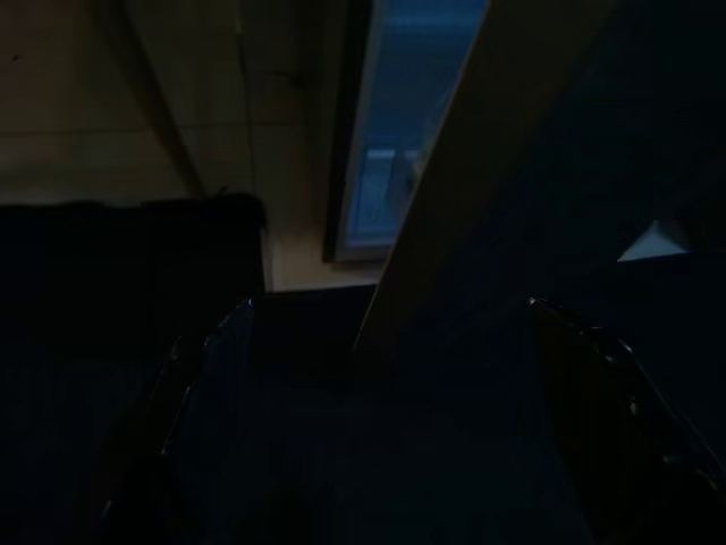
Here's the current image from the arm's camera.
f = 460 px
**Tell me if point x=518, y=157 is farther away than point x=278, y=286. True or false?**
false

**Check: point x=123, y=40 nearer than 40 cm to camera? True or false?**
false

**Is the gap between the camera and point x=360, y=98 smaller than 100 cm? True or false?**
true

**Along the optical axis, what's the offset from point x=326, y=445 to point x=304, y=233 (centimeters)?**
15.0 cm

